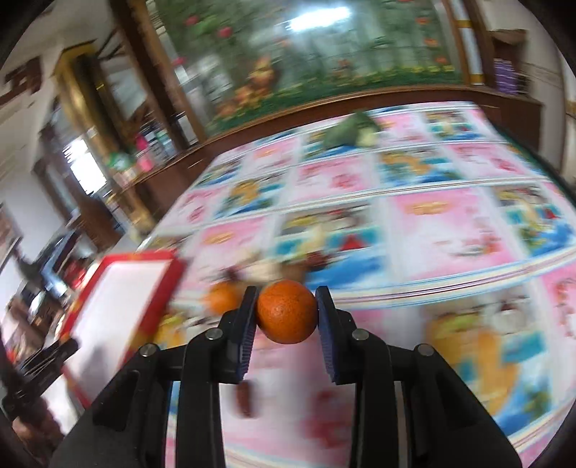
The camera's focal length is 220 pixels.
Depth estimate for the surface at (409, 128), please. Give it in cm. Answer in JSON.
Answer: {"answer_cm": 38}
Depth estimate for the surface at (160, 263), please. Give it in cm. Answer in JSON.
Answer: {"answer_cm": 31}
Depth estimate for the surface at (327, 309), please. Give it in cm. Answer in JSON.
Answer: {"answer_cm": 10}
Depth estimate for the surface at (280, 171), please. Give it in cm. Answer in JSON.
Answer: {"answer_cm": 43}
Depth estimate for the surface at (125, 243), please. Give it in cm. Answer in JSON.
Answer: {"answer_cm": 271}
Depth estimate for the surface at (154, 188), please. Give it in cm. Answer in JSON.
Answer: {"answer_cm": 152}
Checking: how far is the surface at (157, 148) from my camera right now, in cm? Answer in JSON.
Answer: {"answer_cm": 152}
If you stretched a string from the surface at (160, 263) straight to the surface at (125, 243), how long would it be, in cm? Answer in JSON.
Answer: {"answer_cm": 325}
